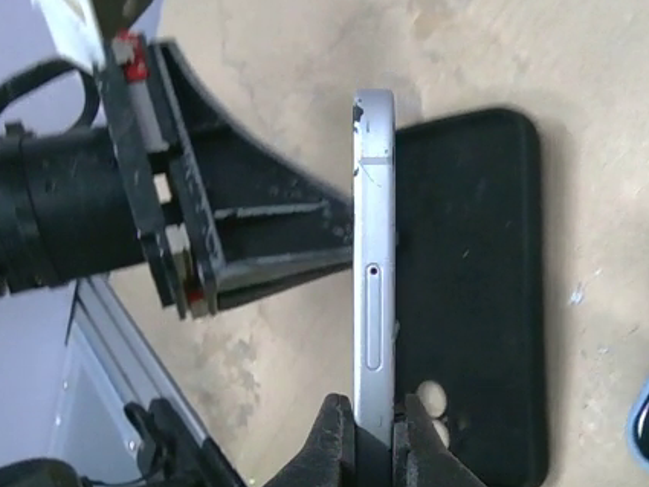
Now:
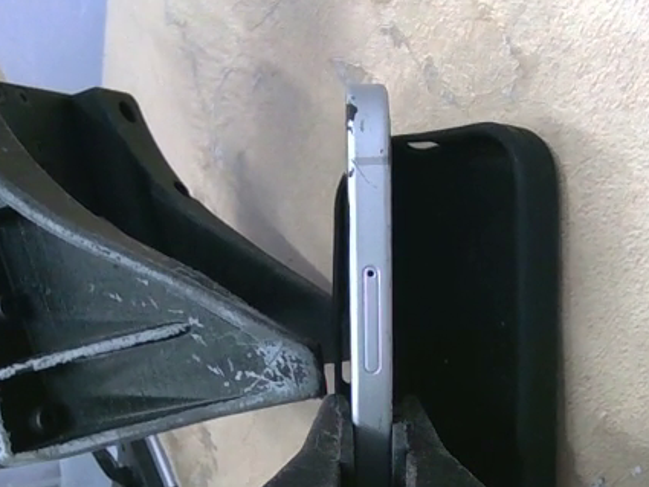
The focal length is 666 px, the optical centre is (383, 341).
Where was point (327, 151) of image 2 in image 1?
hidden
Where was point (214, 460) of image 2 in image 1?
[256, 397]
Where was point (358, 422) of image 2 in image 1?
on the gripper
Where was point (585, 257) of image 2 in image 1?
[562, 163]
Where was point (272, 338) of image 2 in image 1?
hidden
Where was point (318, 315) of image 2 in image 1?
hidden
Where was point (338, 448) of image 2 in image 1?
on the gripper
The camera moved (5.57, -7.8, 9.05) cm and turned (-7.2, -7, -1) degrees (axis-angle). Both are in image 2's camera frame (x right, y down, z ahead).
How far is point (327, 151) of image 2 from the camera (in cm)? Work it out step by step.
Same point in image 1: hidden, so can't triangulate
Depth by eye ≈ 21.3 cm
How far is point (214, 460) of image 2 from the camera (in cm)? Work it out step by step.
Same point in image 1: (256, 397)
Lens distortion: small
Corrected for the turn = (256, 397) rotated by (7.2, 7, 1) degrees = (339, 311)
Shift in y = 311 - 460 = -149 px
Pixels from centre = 311 - 341 = -30 px
Depth = (focal length × move down - pixels from centre × move ahead) / shift = (666 × (-7.8) - (-30) × 9.05) / (-149) = (-5194.8 - (-271.5)) / (-149) = -4923.3 / (-149) = 33.0 cm
